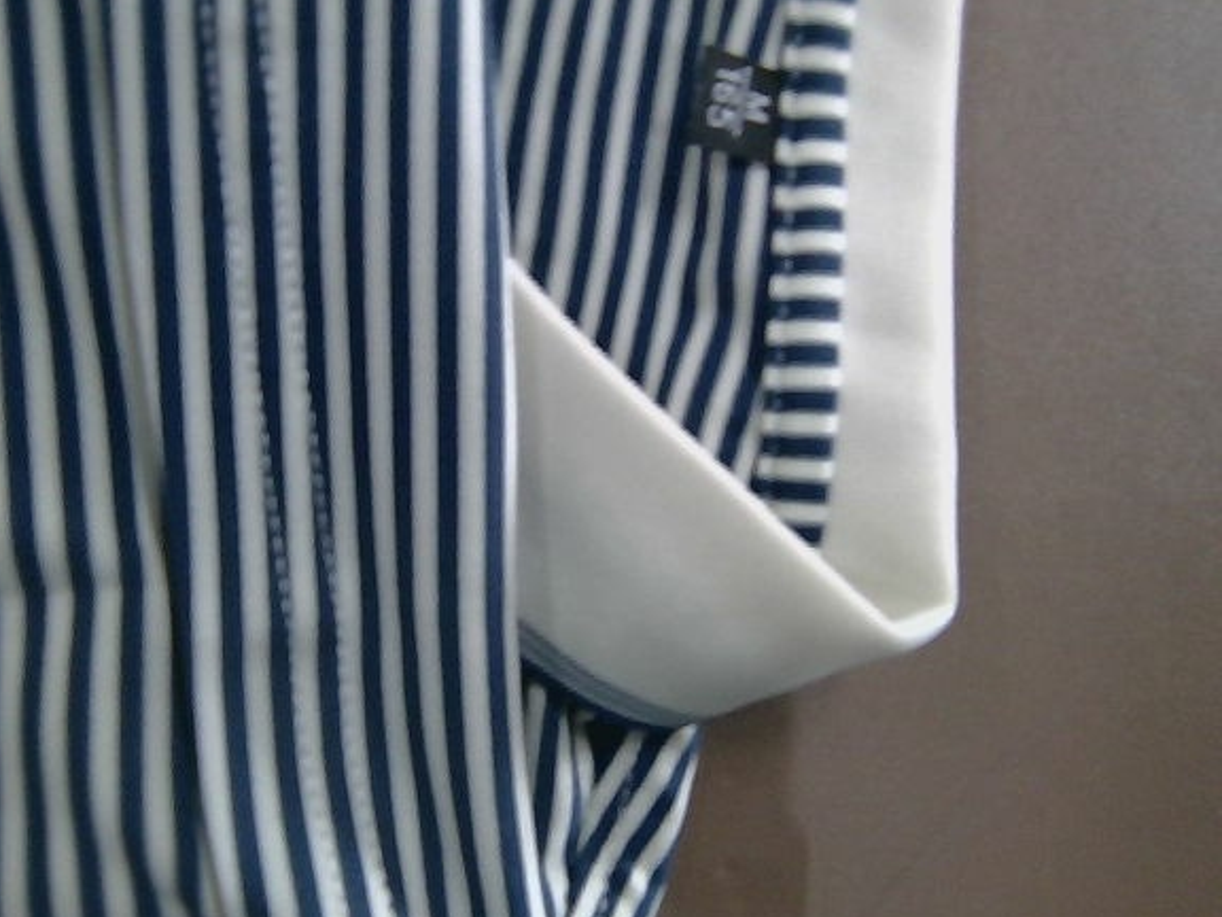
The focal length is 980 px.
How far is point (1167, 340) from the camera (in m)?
0.18
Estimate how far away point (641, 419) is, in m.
0.13
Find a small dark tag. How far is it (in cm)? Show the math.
Location: (743, 85)
Endpoints: (694, 97), (775, 111)
Size in pixels = √((775 − 694)² + (111 − 97)²) = 82 px
True size ≈ 1.3 cm
Depth = focal length × true size ÷ size in pixels = 980 × 1.3 ÷ 82 = 15.5 cm
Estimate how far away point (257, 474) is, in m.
0.12
